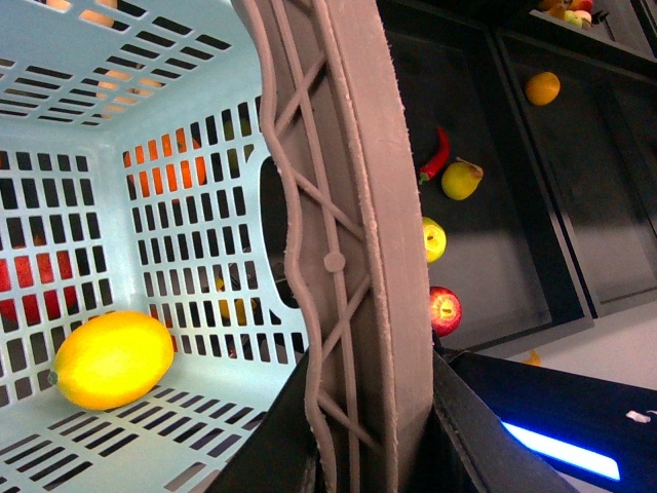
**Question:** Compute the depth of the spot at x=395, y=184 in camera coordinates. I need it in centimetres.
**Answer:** 6.7 centimetres

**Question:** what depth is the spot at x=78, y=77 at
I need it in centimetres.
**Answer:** 24.5 centimetres

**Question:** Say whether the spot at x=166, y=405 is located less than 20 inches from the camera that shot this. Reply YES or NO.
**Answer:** YES

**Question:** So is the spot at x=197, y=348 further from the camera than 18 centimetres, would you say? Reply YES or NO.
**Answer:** YES

